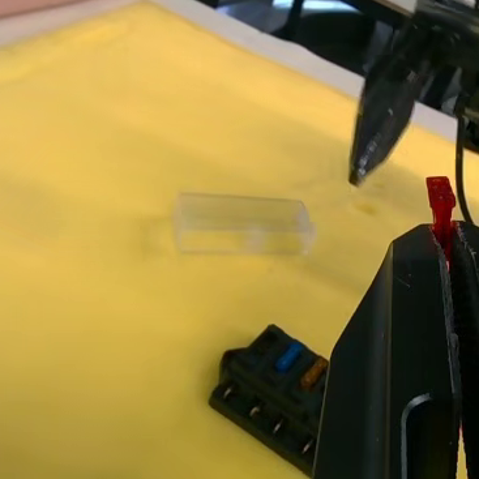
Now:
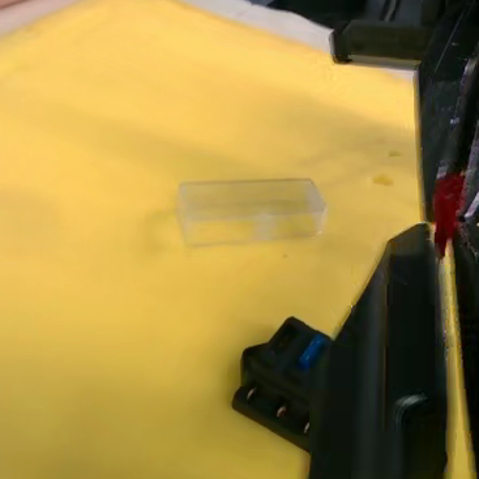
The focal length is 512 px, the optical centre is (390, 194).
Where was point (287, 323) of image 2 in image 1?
[268, 329]
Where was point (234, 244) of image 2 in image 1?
[223, 255]
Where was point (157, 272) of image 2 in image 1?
[149, 272]
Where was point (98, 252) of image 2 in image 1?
[96, 249]
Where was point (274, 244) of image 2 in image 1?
[261, 258]
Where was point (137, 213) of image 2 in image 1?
[136, 216]
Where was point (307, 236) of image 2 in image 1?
[292, 254]
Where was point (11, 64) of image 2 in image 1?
[30, 67]
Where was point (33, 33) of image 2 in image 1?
[53, 39]
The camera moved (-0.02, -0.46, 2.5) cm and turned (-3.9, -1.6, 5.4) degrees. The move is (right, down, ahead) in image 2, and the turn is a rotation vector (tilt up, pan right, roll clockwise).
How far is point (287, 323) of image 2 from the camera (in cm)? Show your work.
Same point in image 1: (268, 329)
Lens distortion: small
With the camera's turn undone = (268, 329) rotated by (3.9, 1.6, -5.4) degrees = (296, 302)
Disparity in y = 302 − 323 = -21 px
Pixels from centre = 302 − 194 = 108 px
Depth = (focal length × move down − pixels from centre × move ahead) / disparity = (512 × (-0.46) − 108 × 2.5) / (-21) = (-235.52 − 270) / (-21) = -505.52 / (-21) = 24.1 cm
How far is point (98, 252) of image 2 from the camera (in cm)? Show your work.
Same point in image 1: (96, 249)
Lens distortion: small
With the camera's turn undone = (96, 249) rotated by (3.9, 1.6, -5.4) degrees = (121, 240)
Disparity in x = 121 − 98 = 23 px
Pixels from centre = 121 − 390 = -269 px
Depth = (focal length × move right − pixels from centre × move ahead) / disparity = (512 × (-0.02) − (-269) × 2.5) / 23 = (-10.24 − (-672.5)) / 23 = 662.26 / 23 = 28.8 cm
